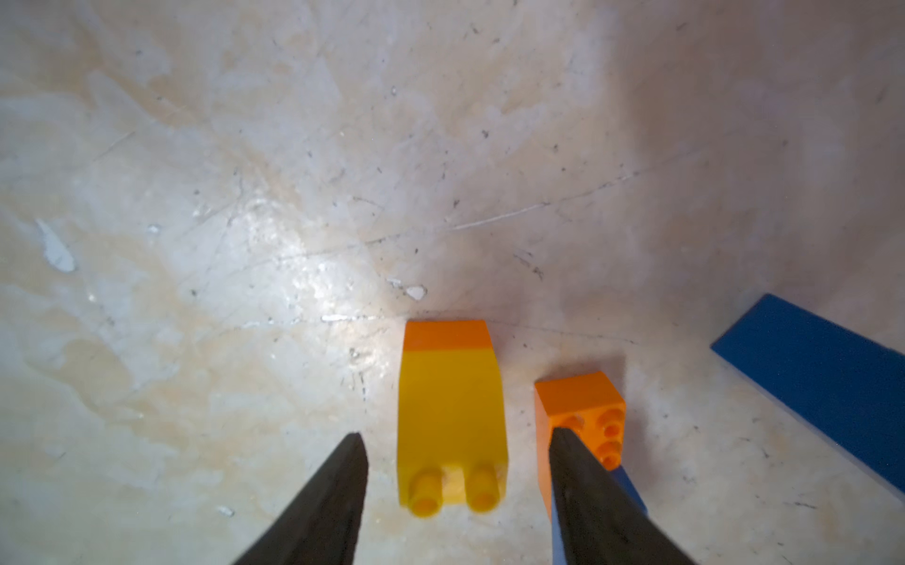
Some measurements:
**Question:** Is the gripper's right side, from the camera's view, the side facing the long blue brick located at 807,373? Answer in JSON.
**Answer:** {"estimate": "yes"}

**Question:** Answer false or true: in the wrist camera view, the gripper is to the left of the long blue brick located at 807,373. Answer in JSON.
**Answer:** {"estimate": "true"}

